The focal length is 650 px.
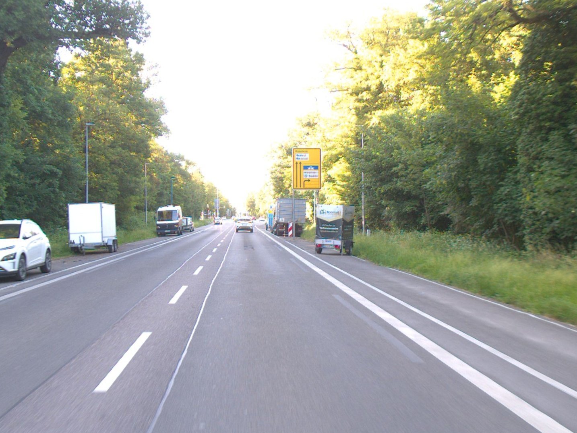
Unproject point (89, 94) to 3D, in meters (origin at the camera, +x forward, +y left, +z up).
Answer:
(58.98, 18.24, 10.72)

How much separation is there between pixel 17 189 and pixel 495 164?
2690cm

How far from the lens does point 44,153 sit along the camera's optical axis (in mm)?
45708

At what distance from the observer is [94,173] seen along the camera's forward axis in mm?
55657

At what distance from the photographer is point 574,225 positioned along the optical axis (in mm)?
20342

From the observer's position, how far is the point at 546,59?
867 inches

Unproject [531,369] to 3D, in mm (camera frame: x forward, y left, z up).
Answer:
(7072, -2587, -1551)

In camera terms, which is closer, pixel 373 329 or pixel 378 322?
pixel 373 329

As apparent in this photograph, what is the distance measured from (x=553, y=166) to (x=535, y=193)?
65.4 inches

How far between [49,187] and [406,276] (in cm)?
3076

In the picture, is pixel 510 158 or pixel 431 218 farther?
pixel 431 218

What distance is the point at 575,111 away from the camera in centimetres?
2229

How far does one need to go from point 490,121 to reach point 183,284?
16992 mm

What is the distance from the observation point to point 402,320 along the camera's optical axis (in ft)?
34.0

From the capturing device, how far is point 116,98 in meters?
68.4

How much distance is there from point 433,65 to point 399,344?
14983 mm

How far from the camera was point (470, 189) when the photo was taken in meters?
29.3

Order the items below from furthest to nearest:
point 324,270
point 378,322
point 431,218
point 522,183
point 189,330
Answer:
point 431,218 > point 522,183 > point 324,270 > point 378,322 > point 189,330

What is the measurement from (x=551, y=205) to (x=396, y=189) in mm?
22246

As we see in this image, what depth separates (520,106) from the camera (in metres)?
22.9

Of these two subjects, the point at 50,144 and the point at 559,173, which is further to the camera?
the point at 50,144

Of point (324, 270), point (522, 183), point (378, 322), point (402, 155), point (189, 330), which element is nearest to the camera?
point (189, 330)

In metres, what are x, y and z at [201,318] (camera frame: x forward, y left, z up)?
(10.05, 1.35, -1.52)
